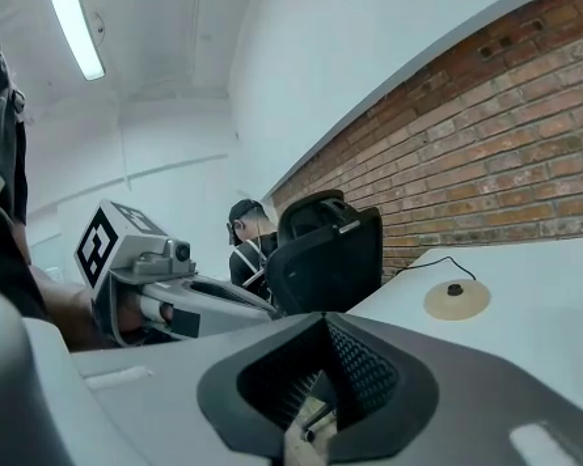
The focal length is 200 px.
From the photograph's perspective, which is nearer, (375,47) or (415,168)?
(375,47)

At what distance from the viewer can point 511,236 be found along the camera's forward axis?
41.0 centimetres

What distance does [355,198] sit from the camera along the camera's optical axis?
109.6 centimetres

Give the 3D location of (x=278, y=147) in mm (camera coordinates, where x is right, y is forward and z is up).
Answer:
(-119, 1519, 684)

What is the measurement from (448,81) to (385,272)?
98.1cm

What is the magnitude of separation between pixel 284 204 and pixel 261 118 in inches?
35.69

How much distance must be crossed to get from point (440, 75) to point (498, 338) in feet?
2.624

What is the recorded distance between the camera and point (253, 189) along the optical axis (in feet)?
8.360

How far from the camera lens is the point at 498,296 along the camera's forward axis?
0.288 m

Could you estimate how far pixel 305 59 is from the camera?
873mm

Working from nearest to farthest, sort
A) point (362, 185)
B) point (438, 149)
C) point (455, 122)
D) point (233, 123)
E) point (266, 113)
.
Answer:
point (455, 122) → point (438, 149) → point (362, 185) → point (266, 113) → point (233, 123)

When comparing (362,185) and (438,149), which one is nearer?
(438,149)

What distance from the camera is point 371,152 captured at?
2.874ft

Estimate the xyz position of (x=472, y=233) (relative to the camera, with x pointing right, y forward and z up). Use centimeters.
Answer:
(65.3, 54.4, -1.5)

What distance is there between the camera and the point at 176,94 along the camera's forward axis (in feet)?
7.320

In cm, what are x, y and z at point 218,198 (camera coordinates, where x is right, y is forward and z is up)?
(-91.9, 243.7, 41.9)

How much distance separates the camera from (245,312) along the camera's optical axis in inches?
5.52

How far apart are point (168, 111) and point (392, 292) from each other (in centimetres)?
311.4

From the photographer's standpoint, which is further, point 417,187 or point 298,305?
point 417,187

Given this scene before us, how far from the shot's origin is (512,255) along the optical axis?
36.6 cm

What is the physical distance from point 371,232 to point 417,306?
13.24 inches

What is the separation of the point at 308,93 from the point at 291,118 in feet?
0.872

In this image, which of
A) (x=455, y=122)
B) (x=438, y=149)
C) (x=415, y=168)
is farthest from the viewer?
(x=415, y=168)
